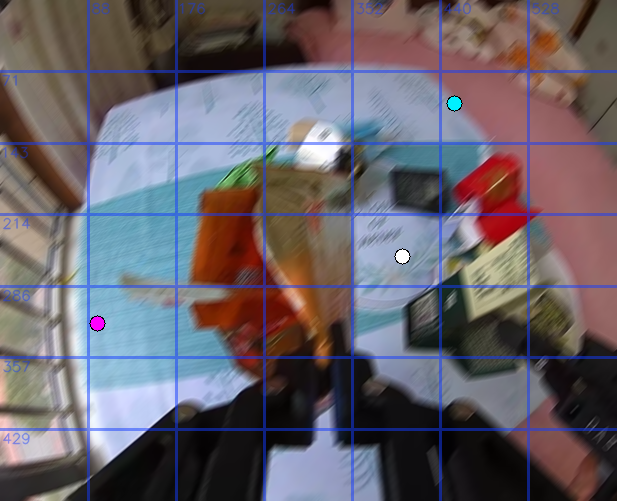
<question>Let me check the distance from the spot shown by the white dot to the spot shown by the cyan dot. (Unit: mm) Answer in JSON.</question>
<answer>{"value_mm": 370}</answer>
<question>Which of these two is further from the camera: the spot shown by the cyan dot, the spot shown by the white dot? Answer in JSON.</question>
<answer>{"value": "spot shown by the cyan dot"}</answer>
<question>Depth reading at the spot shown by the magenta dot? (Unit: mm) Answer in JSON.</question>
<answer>{"value_mm": 214}</answer>
